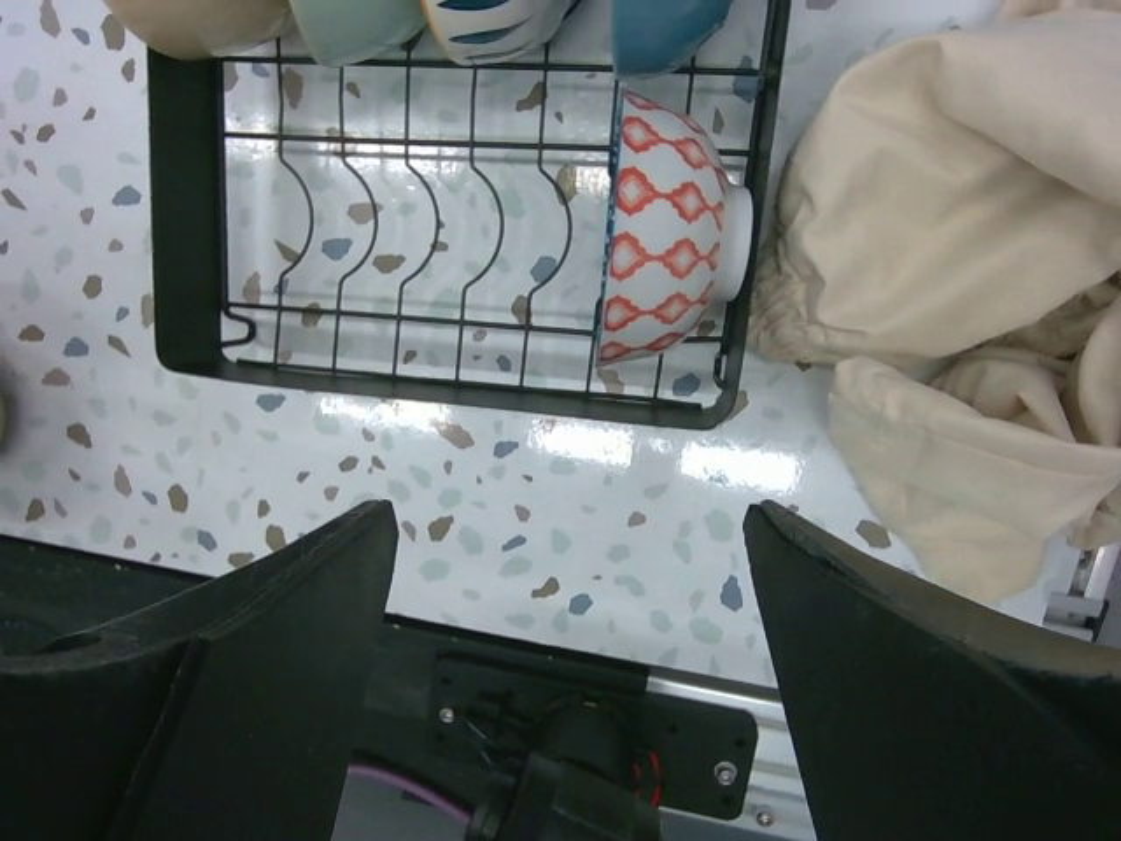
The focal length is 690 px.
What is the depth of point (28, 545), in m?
0.47
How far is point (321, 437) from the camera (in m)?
0.42
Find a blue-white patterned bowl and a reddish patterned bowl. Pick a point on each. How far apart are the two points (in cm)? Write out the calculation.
Blue-white patterned bowl: pixel (477, 30), depth ≈ 27.5 cm
Reddish patterned bowl: pixel (678, 219), depth ≈ 25.2 cm
Gap in the image plane ≈ 11.4 cm
Depth gap = 27.5 - 25.2 = 2.3 cm
Total distance = √(gap in the image plane² + depth gap²) = √(11.4² + 2.3²) = 11.6 cm
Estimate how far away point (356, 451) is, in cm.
41.5
